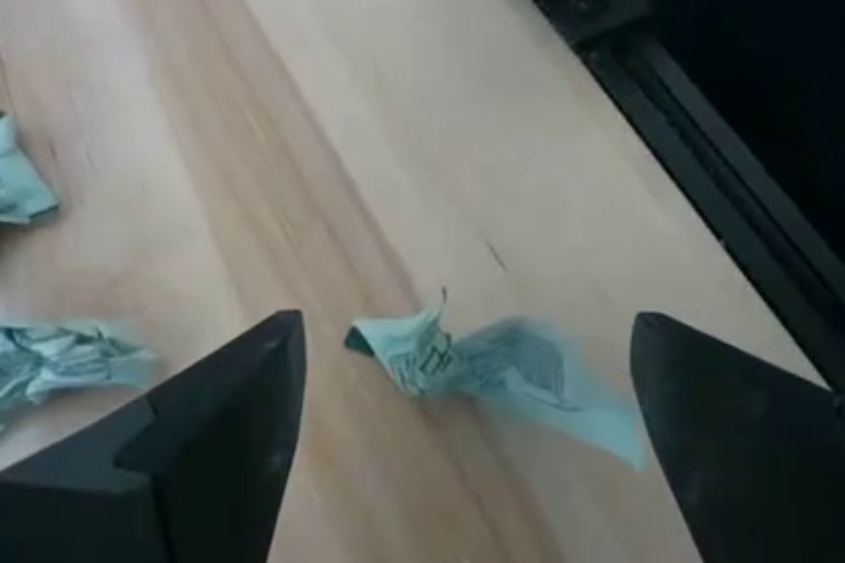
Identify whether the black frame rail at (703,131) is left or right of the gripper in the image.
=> right
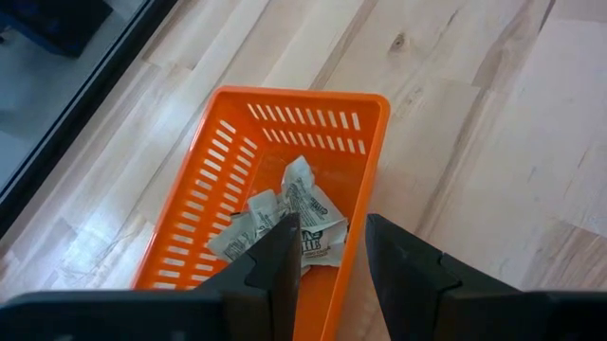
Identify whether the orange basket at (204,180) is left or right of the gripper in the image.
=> left
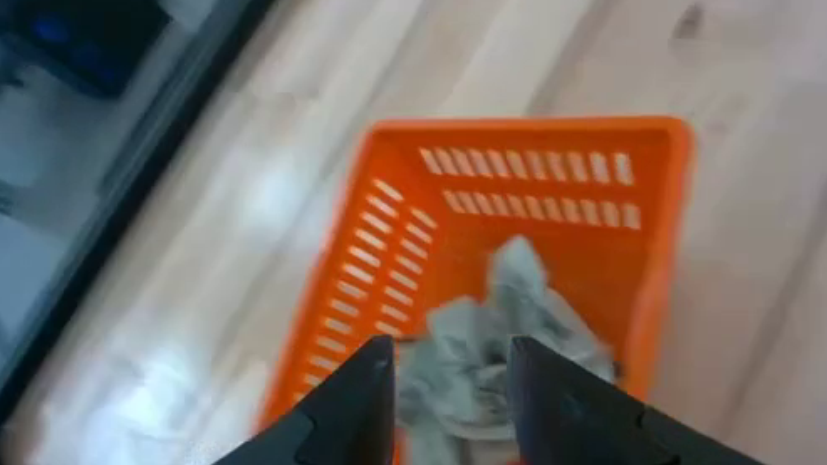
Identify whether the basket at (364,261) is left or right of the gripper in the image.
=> left
